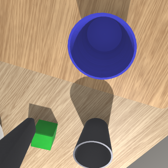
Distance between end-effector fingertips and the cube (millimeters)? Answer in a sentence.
The distance from the fingertips to the cube is 290 millimeters.

